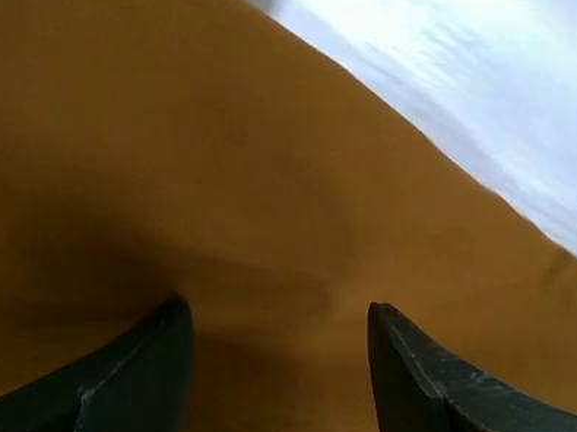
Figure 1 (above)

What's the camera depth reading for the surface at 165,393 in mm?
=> 120
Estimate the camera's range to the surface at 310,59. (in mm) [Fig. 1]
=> 148
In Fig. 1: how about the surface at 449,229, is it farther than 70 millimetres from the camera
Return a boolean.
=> true
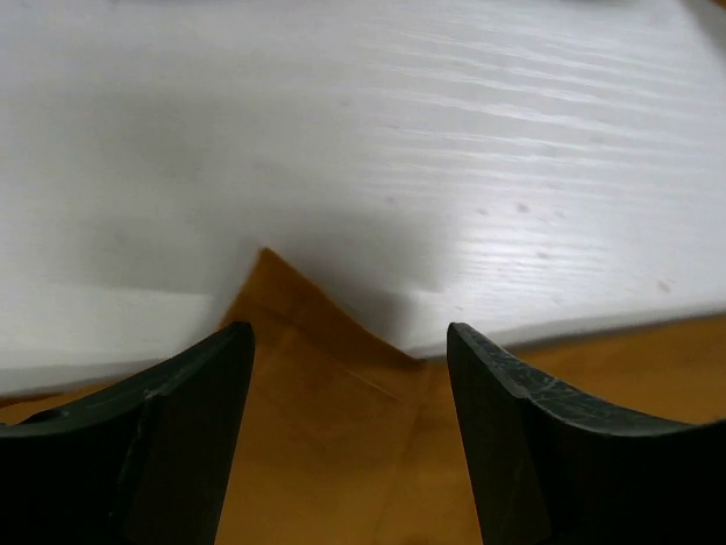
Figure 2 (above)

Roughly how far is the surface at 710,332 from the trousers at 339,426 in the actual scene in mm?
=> 146
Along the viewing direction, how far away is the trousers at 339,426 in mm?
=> 183
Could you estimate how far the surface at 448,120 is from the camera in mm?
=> 137
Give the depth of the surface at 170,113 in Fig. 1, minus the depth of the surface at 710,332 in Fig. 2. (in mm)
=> -30
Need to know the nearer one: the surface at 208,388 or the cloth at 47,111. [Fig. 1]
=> cloth at 47,111
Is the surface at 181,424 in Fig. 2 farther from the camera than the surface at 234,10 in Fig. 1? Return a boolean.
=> false
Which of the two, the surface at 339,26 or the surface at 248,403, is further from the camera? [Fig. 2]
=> surface at 248,403
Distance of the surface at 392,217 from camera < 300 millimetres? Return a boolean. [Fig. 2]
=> true
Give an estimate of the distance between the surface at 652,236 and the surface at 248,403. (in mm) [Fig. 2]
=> 160
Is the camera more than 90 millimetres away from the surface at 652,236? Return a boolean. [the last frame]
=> true
